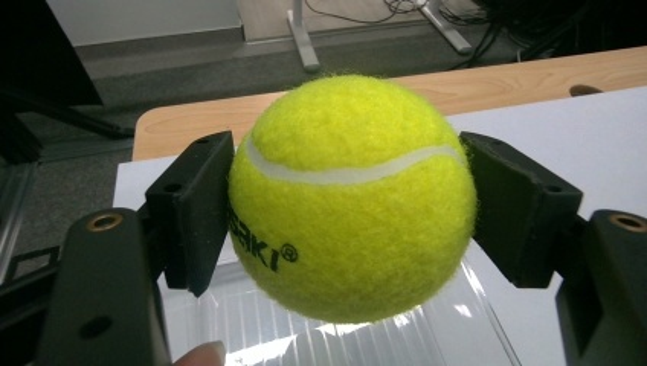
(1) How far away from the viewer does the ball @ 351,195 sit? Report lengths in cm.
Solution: 7.6 cm
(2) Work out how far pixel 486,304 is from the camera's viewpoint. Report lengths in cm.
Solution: 23.2 cm
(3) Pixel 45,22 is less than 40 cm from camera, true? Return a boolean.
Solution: false
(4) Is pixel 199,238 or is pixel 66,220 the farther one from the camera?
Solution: pixel 66,220
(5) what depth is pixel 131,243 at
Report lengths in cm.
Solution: 6.7 cm
